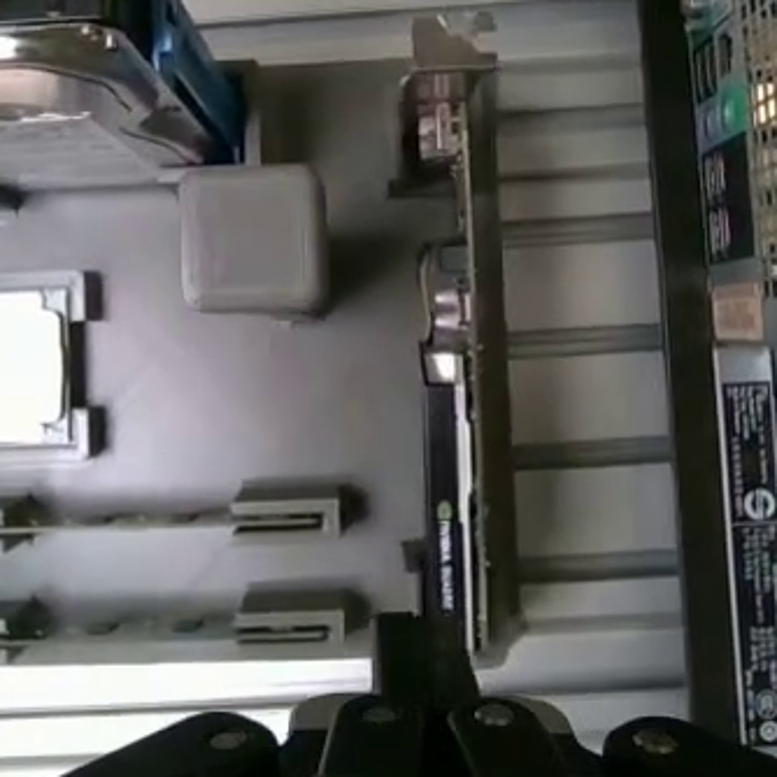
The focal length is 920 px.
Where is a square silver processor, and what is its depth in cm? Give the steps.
Pixel: (1, 340)
Endpoints: (1, 292), (6, 447)
Size in the image = sqrt((6 - 1)^2 + (447 - 292)^2) = 155 px
True size: about 5.3 cm
Distance from the camera = focal length * true size / size in the image = 920 * 5.3 / 155 = 31.5 cm
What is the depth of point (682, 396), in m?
0.306
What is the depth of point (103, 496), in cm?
32.0
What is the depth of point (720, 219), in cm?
29.5
